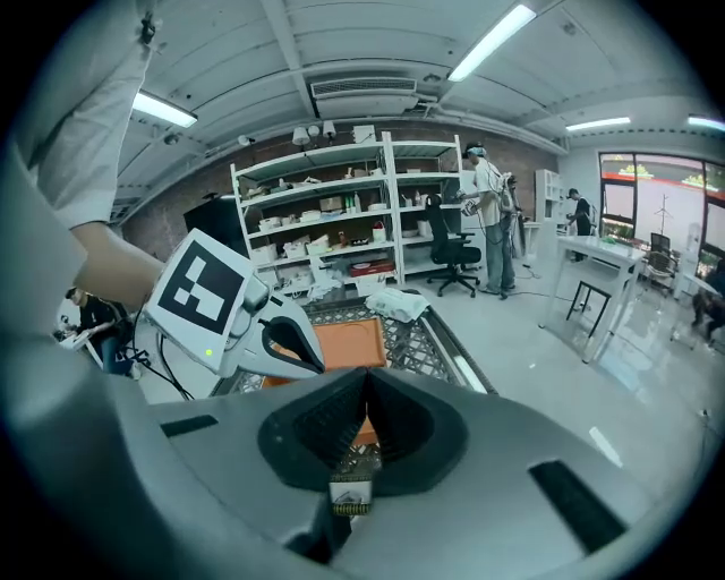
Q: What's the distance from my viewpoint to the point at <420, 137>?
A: 7 ft.
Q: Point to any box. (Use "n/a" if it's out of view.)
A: <346, 341>
